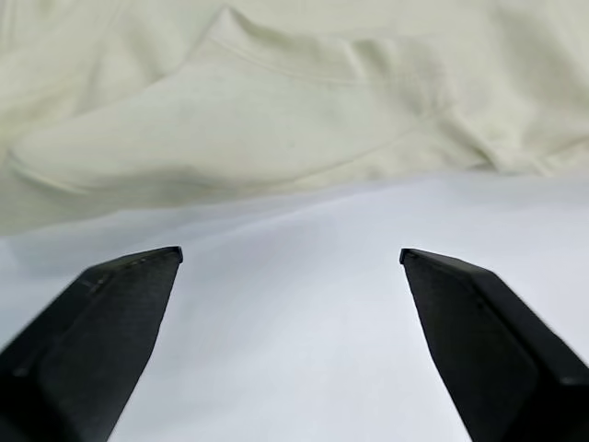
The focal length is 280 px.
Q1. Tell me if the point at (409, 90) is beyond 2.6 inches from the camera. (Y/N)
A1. Y.

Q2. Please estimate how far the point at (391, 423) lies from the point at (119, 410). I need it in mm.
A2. 127 millimeters.

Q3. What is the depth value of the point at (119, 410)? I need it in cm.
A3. 6.8 centimeters.

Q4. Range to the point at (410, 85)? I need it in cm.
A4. 15.3 centimeters.

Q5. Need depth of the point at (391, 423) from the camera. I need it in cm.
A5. 14.0 centimeters.

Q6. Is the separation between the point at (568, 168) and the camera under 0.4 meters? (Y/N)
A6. Y.

